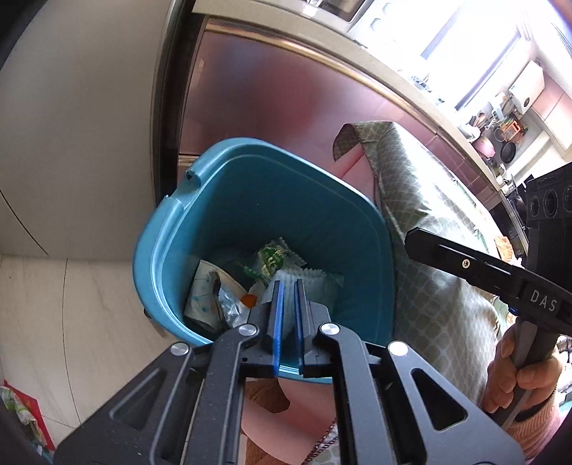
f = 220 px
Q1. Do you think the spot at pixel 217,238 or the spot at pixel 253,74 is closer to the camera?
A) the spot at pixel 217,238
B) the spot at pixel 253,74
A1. A

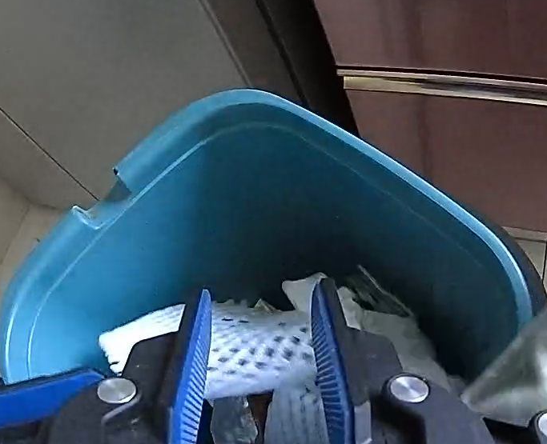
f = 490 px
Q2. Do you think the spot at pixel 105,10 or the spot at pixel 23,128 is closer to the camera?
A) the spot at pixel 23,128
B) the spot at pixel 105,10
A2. B

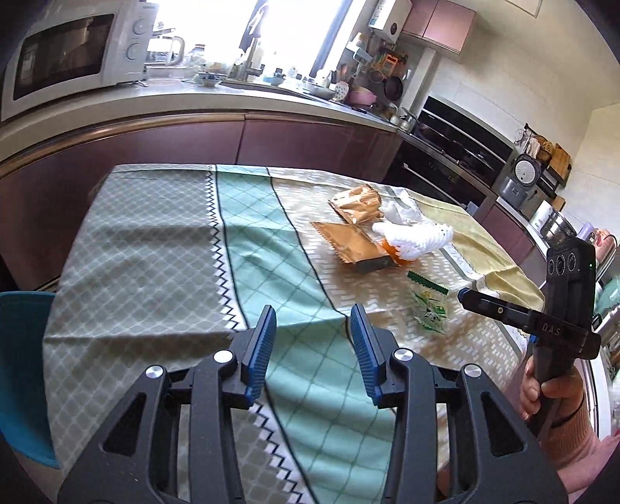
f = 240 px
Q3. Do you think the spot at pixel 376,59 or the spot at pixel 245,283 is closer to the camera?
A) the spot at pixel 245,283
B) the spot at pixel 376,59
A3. A

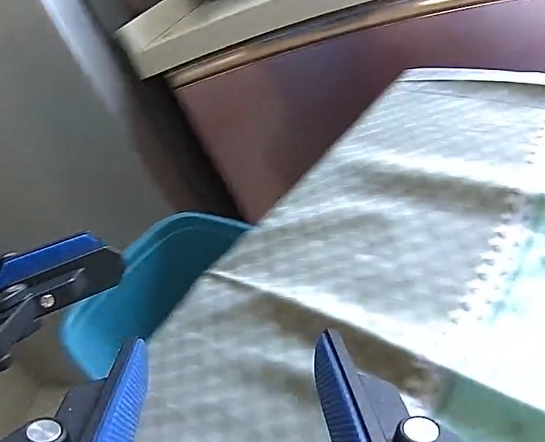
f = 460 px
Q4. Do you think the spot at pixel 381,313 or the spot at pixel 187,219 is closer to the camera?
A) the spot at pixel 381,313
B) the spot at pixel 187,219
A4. A

